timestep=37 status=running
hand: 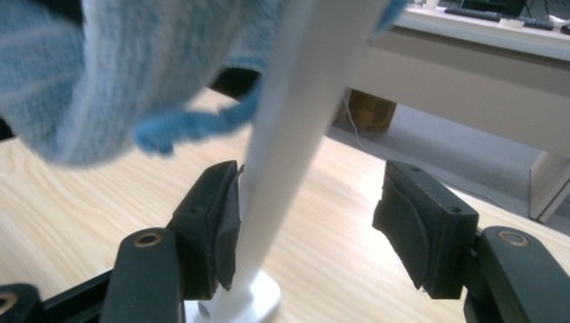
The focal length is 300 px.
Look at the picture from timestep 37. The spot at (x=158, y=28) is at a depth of 88 mm.
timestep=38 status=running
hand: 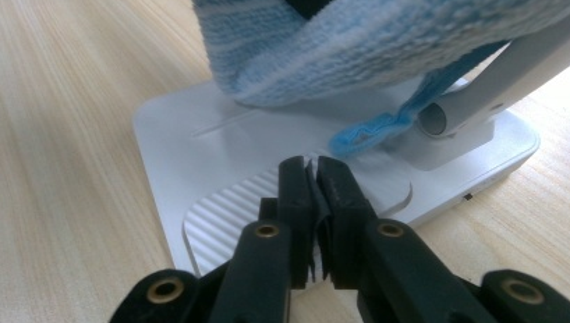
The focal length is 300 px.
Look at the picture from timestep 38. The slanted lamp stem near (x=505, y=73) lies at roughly 102 mm from the camera.
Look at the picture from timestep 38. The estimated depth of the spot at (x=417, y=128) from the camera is 146 mm.
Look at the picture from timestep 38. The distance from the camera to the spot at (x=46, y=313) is 113 mm.
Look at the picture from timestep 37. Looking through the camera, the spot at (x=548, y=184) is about 1345 mm away.
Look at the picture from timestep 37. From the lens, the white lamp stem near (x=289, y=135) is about 112 mm away.
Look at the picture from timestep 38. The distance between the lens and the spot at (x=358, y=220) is 73 mm.
